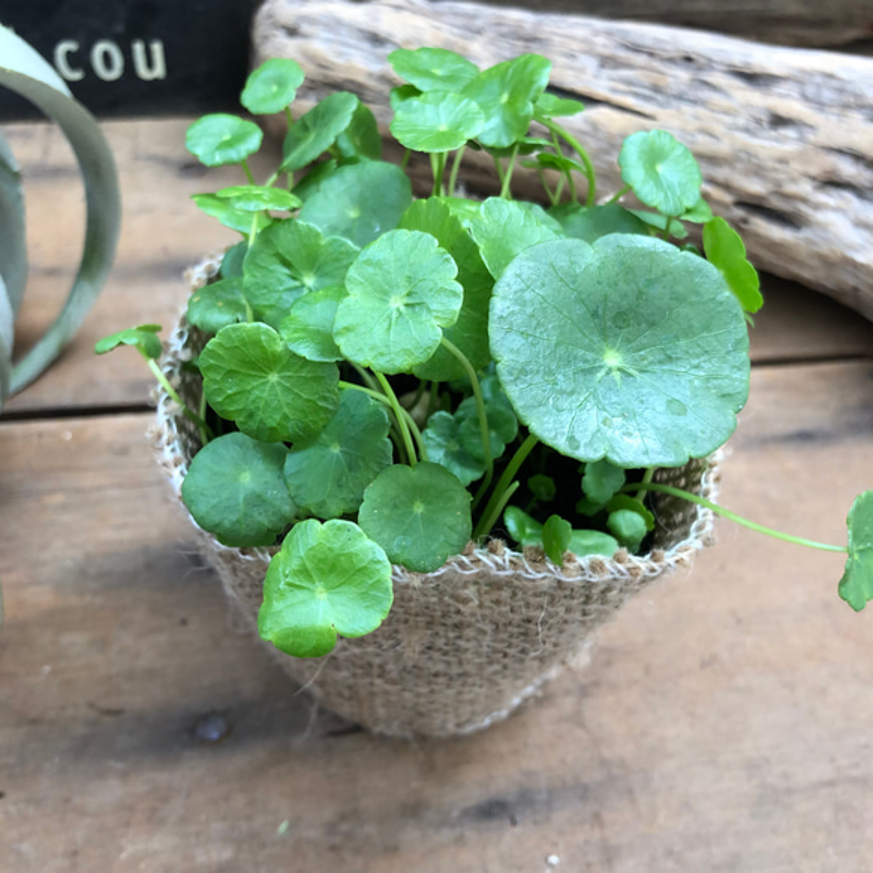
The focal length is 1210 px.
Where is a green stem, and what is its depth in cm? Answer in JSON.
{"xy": [732, 515], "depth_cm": 22.4}
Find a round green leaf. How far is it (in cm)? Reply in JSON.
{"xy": [622, 351], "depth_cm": 20.6}
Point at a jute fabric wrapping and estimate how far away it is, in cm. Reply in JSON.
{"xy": [454, 605], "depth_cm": 23.3}
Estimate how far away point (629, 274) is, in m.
0.206
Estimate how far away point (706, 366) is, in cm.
20.5
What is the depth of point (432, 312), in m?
0.198
